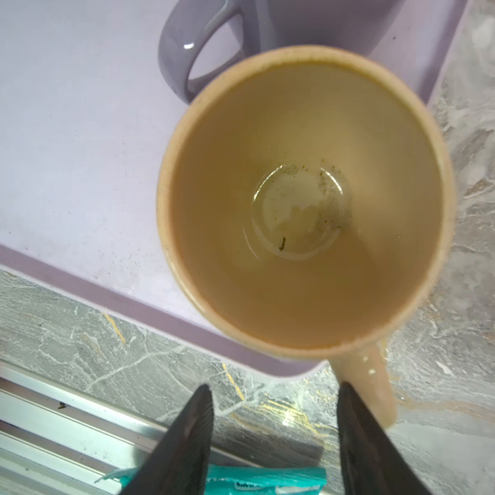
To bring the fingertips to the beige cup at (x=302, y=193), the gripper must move 1.9 centimeters right, 3.9 centimeters up and 9.0 centimeters forward.
